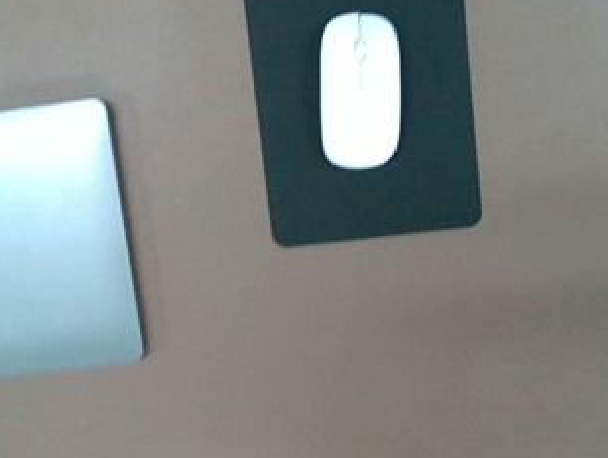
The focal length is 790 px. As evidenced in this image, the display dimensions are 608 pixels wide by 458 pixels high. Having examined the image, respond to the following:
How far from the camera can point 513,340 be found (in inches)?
25.18

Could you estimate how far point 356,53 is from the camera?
1.911ft

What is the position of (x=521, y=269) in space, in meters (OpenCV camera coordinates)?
(0.171, 0.032, 0.632)

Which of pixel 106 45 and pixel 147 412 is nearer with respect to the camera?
pixel 106 45

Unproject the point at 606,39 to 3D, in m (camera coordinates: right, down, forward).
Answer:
(0.227, -0.142, 0.607)

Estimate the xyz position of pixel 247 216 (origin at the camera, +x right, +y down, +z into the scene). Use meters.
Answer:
(-0.046, -0.009, 0.625)

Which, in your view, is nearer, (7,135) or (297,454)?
(7,135)

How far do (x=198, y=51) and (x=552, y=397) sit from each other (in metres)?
0.395

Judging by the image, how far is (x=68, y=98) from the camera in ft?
2.004

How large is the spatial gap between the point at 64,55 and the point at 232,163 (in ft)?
0.511

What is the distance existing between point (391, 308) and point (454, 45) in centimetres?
20.9

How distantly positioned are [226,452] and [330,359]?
0.119m

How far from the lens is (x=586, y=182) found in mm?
622

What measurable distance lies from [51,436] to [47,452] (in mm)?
15

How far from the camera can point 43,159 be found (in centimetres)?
61.1

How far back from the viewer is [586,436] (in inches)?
25.65

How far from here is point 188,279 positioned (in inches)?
24.86

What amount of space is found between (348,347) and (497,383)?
12.4 centimetres

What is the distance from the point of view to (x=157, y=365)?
0.641m

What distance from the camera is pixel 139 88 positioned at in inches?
24.01

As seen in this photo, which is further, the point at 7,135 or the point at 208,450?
the point at 208,450
